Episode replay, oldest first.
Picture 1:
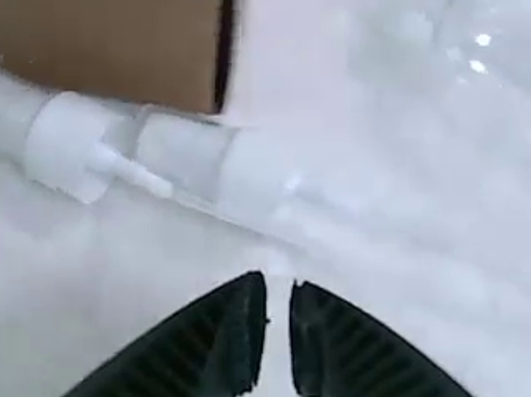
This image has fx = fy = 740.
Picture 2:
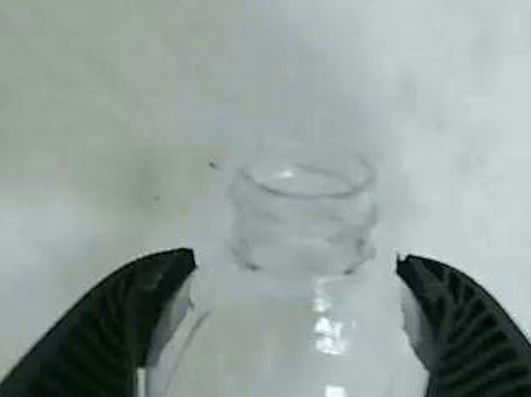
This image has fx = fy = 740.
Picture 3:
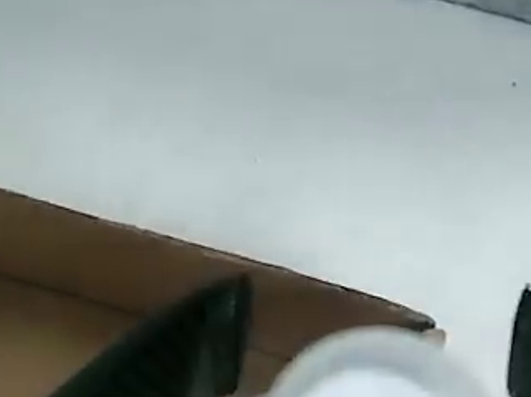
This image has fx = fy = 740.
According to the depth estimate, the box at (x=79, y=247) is 19 cm from the camera.
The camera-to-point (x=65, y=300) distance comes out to 22 cm.
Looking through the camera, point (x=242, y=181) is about 24 cm away.
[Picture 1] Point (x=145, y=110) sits 20 cm from the camera.
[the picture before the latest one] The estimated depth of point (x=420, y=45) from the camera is 13 cm.
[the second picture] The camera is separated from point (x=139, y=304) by 11 cm.
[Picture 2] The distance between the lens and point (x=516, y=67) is 13 cm.
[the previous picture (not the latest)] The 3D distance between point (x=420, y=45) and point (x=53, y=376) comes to 8 cm.
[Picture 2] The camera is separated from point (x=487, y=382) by 10 cm.
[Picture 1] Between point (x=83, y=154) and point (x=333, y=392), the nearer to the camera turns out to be point (x=333, y=392).
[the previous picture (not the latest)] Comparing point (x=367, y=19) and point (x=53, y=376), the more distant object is point (x=367, y=19).
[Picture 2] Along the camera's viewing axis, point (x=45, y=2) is 13 cm out.
